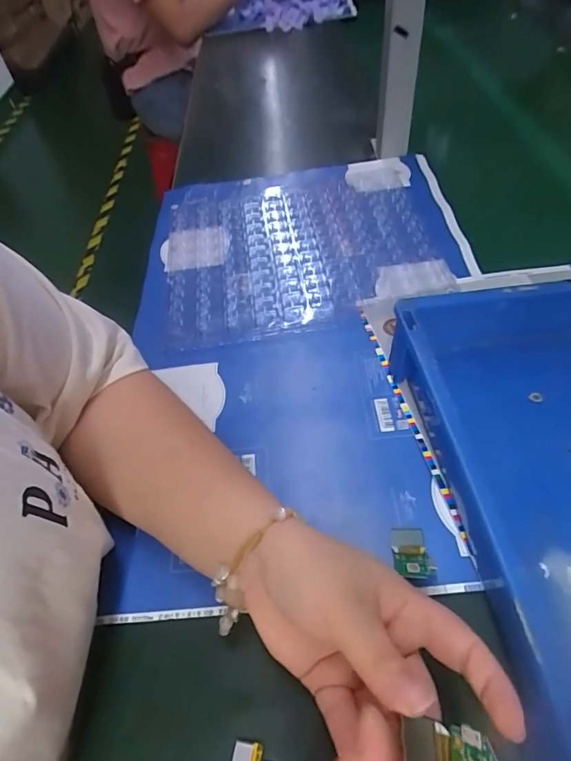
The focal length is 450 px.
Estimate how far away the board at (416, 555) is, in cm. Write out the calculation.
Edges: (413, 528), (413, 581)
Actual span ≈ 3.5 cm
Span in pixels = 581 − 528 = 53 px
Distance = focal length × actual span / span in pixels = 450 × 3.5 / 53 = 29.7 cm
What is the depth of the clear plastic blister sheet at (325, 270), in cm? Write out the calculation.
Edges: (168, 320), (454, 277)
Actual span ≈ 33.5 cm
Span in pixels = √((454 − 168)² + (320 − 277)²) = 289 px
Distance = focal length × actual span / span in pixels = 450 × 33.5 / 289 = 52.2 cm
